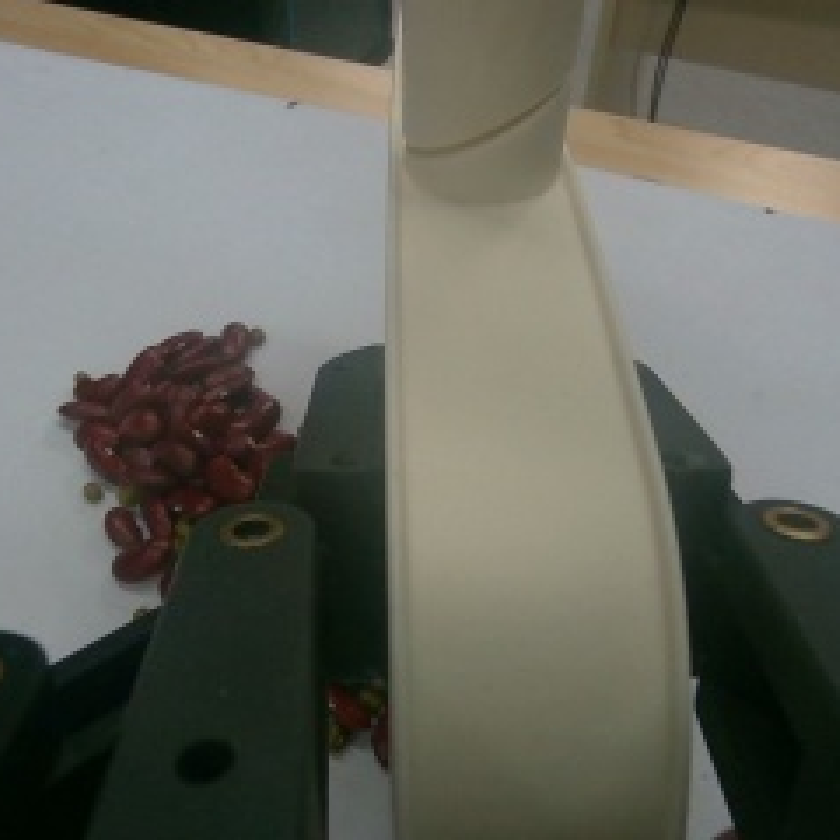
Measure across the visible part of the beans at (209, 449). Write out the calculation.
Real span ≈ 4.2 cm
Opposite edges: (109, 482), (278, 427)
Apparent span = √((278 − 109)² + (482 − 427)²) = 178 px
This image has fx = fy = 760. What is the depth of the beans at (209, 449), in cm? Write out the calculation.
Distance from the camera = focal length × real span ÷ apparent span = 760 × 4.2 ÷ 178 = 17.9 cm
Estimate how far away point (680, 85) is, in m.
1.313
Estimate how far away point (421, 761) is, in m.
0.063
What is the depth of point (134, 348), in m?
0.218
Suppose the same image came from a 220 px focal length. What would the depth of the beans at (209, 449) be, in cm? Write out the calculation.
Distance from the camera = focal length × real span ÷ apparent span = 220 × 4.2 ÷ 178 = 5.2 cm
